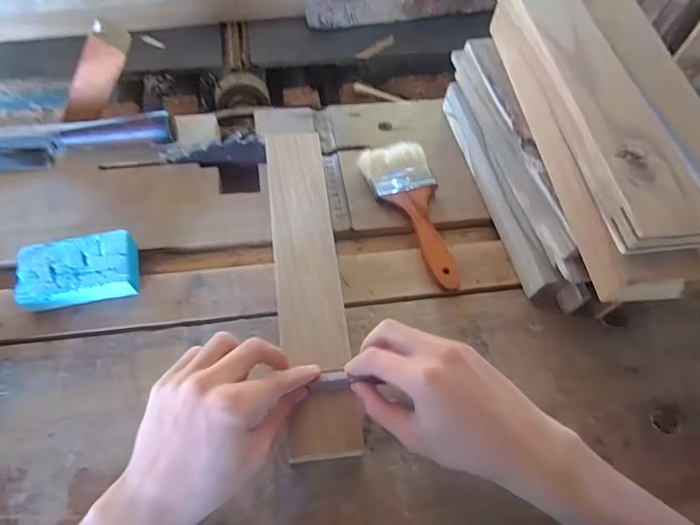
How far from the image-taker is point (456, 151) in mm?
548

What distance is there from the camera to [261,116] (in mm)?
550

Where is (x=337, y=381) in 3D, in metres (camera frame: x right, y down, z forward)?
(-0.011, 0.096, 0.348)

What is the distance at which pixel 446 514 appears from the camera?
1.143ft

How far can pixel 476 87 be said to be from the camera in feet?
1.706

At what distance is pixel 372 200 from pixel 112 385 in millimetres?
318

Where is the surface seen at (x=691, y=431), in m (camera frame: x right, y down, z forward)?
(0.298, 0.149, 0.399)

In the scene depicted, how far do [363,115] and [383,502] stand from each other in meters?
0.437

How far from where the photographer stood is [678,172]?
0.350 m

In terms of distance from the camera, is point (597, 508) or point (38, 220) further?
point (38, 220)

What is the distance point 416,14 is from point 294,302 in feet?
2.138

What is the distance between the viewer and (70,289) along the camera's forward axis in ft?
1.258

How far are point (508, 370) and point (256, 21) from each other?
0.708 metres

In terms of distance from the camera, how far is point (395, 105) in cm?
58.0

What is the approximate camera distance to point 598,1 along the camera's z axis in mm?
536

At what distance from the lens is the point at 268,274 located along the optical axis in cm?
43.1

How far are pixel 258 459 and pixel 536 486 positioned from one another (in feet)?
0.600

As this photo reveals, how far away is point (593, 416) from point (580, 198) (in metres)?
0.189

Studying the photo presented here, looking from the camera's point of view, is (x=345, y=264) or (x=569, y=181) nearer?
(x=569, y=181)

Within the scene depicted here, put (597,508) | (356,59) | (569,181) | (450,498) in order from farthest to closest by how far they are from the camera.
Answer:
1. (356,59)
2. (569,181)
3. (450,498)
4. (597,508)

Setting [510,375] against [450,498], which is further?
[510,375]

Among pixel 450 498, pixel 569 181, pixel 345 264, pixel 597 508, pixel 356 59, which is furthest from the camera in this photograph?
pixel 356 59

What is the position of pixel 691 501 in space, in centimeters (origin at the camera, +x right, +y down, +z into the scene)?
(28.4, 20.1, 37.7)
